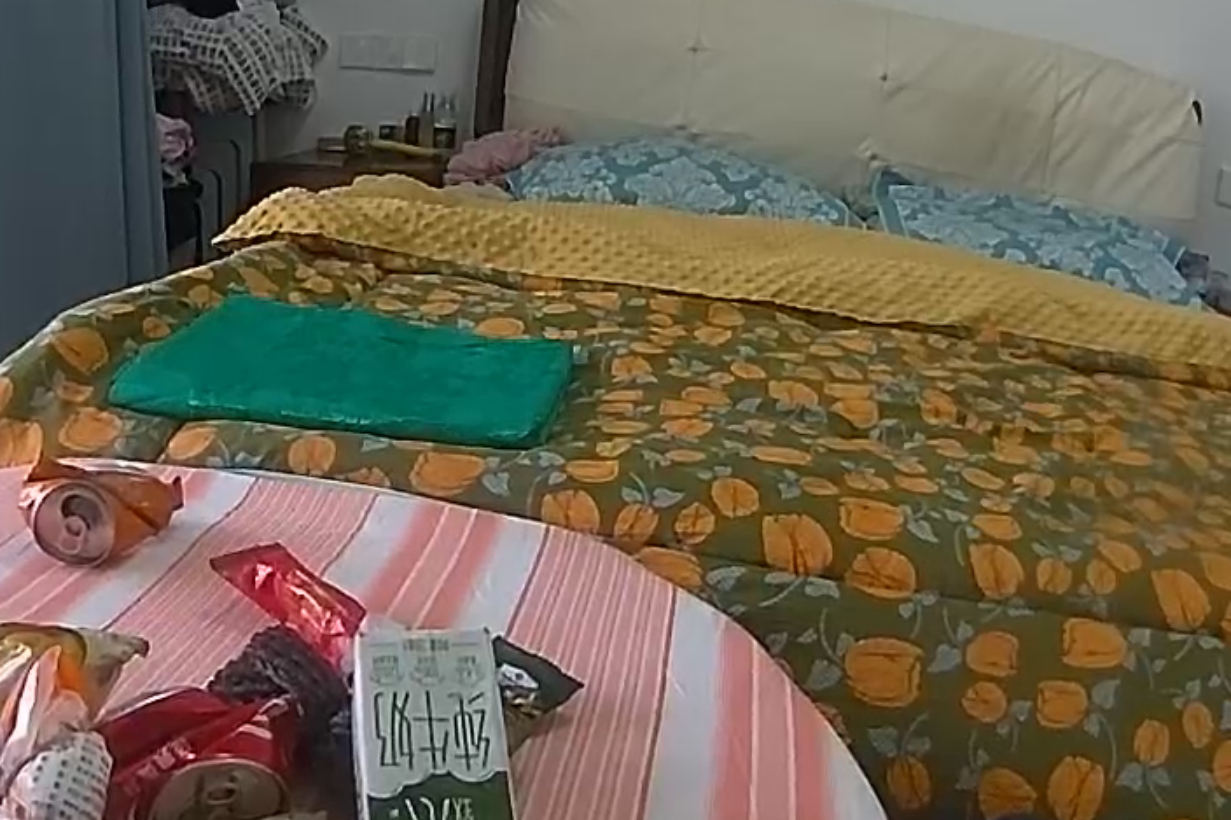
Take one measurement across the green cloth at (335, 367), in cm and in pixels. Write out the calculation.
Real size ≈ 35.0 cm
Edges: (140, 349), (563, 389)
Size in the image = √((563 - 140)² + (389 - 349)²) = 425 px
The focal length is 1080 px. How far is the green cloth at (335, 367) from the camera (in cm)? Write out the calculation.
Distance = focal length × real size / size in the image = 1080 × 35.0 / 425 = 88.9 cm
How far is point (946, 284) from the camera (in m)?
1.294
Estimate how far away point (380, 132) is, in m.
2.579
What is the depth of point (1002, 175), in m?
2.148
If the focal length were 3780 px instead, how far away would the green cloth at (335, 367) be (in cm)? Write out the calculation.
Distance = focal length × real size / size in the image = 3780 × 35.0 / 425 = 311.3 cm
